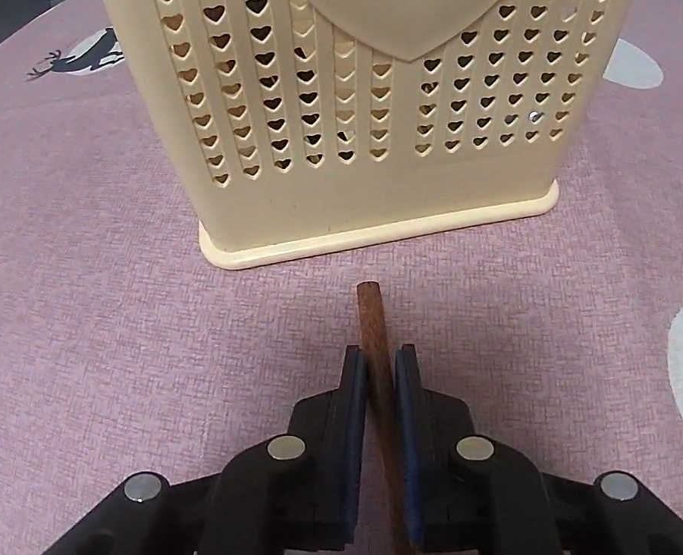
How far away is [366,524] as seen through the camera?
0.356ft

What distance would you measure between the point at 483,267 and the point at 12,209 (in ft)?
0.679

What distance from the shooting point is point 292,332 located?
140 mm

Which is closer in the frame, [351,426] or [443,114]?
[351,426]

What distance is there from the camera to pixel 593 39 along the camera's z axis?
0.324 feet

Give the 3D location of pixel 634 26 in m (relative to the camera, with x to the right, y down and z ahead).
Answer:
(0.208, -0.178, 0.249)

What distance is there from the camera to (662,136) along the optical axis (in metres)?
0.183

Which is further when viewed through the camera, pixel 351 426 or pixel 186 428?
pixel 186 428

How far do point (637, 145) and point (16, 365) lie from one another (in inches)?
10.87

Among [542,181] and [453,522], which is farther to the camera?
[542,181]

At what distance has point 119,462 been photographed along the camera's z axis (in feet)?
0.392

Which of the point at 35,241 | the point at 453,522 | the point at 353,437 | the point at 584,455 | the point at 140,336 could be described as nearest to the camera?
the point at 453,522

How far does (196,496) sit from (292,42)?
92 mm

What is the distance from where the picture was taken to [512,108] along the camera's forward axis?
0.386 feet

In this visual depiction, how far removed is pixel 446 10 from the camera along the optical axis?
87 millimetres

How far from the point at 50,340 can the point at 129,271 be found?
0.131ft

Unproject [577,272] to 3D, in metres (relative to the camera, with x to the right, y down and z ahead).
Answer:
(0.081, -0.001, 0.145)

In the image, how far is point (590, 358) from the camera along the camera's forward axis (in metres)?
0.128

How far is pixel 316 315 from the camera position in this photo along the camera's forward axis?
14.3 cm

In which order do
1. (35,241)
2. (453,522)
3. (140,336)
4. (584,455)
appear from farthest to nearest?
(35,241), (140,336), (584,455), (453,522)

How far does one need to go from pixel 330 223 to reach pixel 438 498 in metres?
0.096

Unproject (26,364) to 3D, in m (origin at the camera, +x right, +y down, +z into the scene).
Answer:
(-0.113, 0.033, 0.137)

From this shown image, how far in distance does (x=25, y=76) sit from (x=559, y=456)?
368 millimetres
